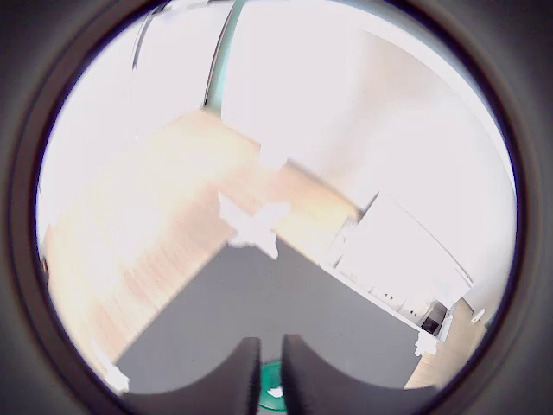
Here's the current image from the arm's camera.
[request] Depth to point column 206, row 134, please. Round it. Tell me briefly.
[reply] About 0.44 metres from the camera.
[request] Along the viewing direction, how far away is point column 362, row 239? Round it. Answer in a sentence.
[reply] I'd estimate 0.39 metres.
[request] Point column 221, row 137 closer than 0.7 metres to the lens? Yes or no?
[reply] yes
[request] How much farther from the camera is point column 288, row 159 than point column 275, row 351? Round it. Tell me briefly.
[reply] 0.17 metres farther.
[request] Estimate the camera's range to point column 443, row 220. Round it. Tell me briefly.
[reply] Approximately 0.29 metres.
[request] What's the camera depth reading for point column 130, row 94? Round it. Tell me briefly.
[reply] 0.29 metres or so.
